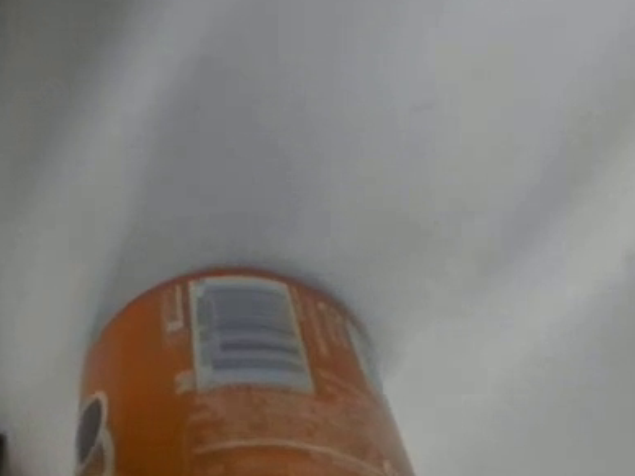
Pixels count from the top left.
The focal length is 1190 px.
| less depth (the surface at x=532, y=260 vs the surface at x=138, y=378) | The surface at x=138, y=378 |
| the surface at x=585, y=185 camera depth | 22.9 centimeters |
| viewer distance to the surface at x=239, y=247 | 22.4 centimeters |
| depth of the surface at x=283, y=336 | 20.0 centimeters |
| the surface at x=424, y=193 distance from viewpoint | 22.5 centimeters |
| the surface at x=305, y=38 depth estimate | 21.1 centimeters |
